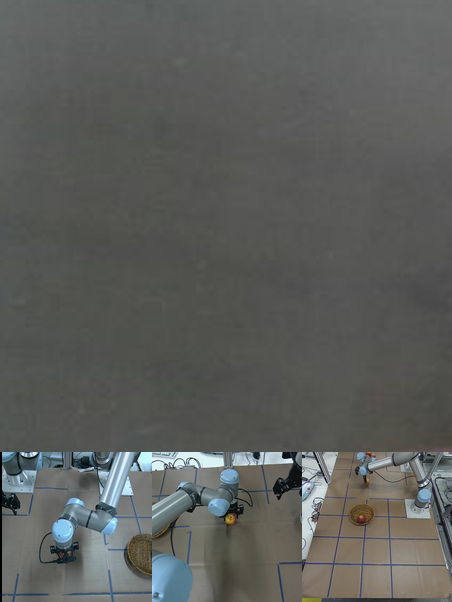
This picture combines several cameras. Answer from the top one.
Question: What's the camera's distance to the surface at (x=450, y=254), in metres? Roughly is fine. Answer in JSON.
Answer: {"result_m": 0.14}

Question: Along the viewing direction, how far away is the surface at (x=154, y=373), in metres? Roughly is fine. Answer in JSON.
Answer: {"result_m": 0.16}

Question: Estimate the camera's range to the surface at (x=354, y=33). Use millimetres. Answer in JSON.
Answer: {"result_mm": 138}

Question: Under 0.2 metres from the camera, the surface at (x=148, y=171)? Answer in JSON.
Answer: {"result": true}

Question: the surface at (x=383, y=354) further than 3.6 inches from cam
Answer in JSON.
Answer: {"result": true}

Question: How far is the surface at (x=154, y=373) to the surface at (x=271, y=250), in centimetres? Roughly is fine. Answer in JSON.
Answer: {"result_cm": 3}

